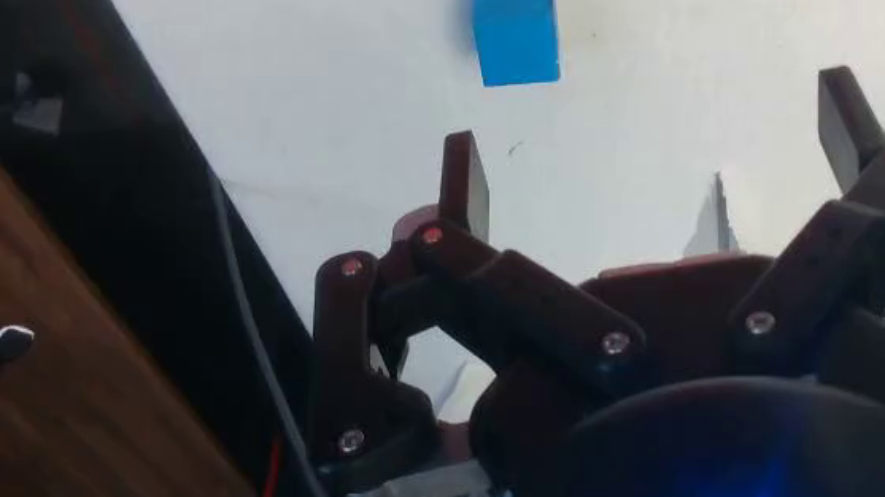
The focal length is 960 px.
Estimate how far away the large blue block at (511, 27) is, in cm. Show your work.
True size: about 5.2 cm
Endpoints: (470, 31), (558, 24)
Size in the image = sqrt((558 - 470)^2 + (31 - 24)^2) = 88 px
Distance from the camera = focal length * true size / size in the image = 960 * 5.2 / 88 = 56.7 cm
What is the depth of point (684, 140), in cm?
70.5
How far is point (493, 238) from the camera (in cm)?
79.2
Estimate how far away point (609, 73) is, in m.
0.661
